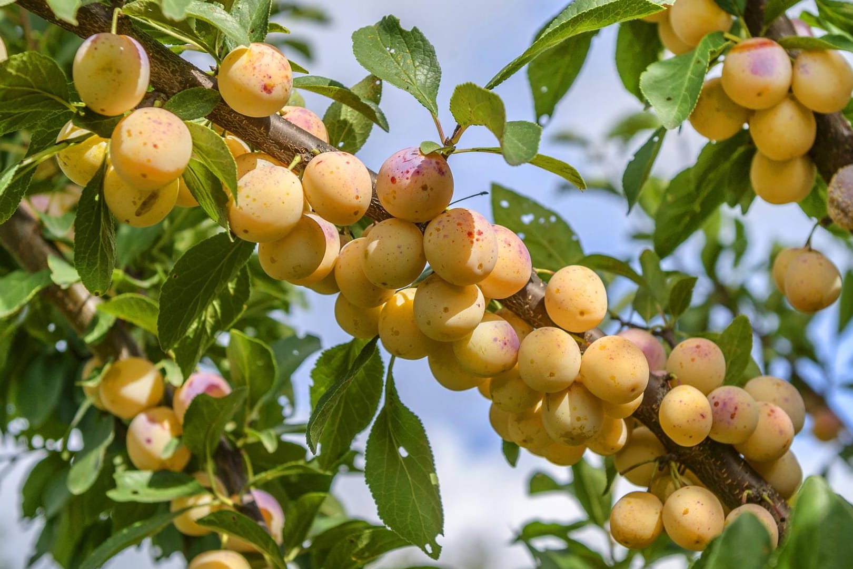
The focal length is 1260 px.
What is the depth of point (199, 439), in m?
0.54
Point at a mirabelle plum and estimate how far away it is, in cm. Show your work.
Pixel: (111, 72)
Edge pixels: (105, 32), (117, 114)
Size in the image = √((117 - 105)² + (114 - 32)²) = 83 px
Real size ≈ 2.4 cm
Depth = focal length · real size / size in the image = 1260 · 2.4 / 83 = 36.4 cm
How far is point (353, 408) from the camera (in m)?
0.49
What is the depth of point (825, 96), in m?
0.49
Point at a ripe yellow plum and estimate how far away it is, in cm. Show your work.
Pixel: (150, 147)
Edge pixels: (115, 170), (186, 125)
Size in the image = √((186 - 115)² + (170 - 125)²) = 84 px
Real size ≈ 2.4 cm
Depth = focal length · real size / size in the image = 1260 · 2.4 / 84 = 36.0 cm
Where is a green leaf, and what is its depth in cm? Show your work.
Pixel: (404, 473)
Edge pixels: (388, 371), (429, 555)
Size in the image = √((429 - 388)² + (555 - 371)²) = 189 px
Real size ≈ 6.9 cm
Depth = focal length · real size / size in the image = 1260 · 6.9 / 189 = 46.0 cm
